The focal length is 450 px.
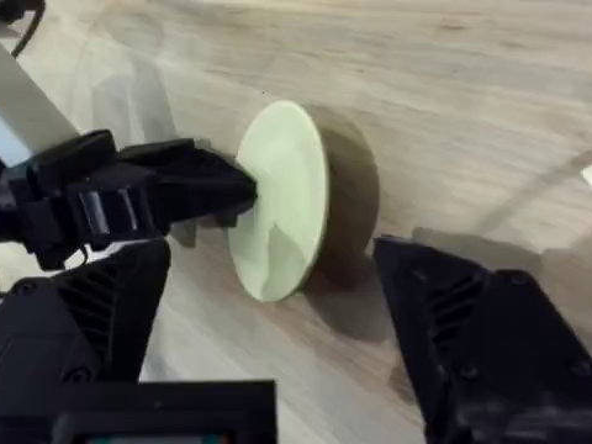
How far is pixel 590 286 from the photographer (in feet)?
0.631

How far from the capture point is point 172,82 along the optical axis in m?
0.348

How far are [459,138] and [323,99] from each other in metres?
0.083

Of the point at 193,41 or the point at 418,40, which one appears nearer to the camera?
the point at 418,40

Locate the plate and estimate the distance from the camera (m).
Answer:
[281, 201], 0.255 m

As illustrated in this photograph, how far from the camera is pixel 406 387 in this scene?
0.241 meters

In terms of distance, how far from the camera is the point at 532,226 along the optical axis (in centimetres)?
20.4

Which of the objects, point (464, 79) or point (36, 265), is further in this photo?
point (36, 265)

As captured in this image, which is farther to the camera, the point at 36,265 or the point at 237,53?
the point at 36,265

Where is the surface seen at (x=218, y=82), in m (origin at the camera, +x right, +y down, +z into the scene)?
(-0.055, -0.100, 0.317)

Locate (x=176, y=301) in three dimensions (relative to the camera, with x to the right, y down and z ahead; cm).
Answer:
(-9.4, 6.3, 35.3)

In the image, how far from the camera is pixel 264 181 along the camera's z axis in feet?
0.893

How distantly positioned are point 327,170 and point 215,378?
197 millimetres

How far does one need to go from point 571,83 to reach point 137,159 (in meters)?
0.238

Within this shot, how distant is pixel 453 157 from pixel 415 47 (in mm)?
60

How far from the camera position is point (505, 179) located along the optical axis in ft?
0.688

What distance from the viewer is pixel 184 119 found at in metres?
0.341

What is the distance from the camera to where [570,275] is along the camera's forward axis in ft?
0.644
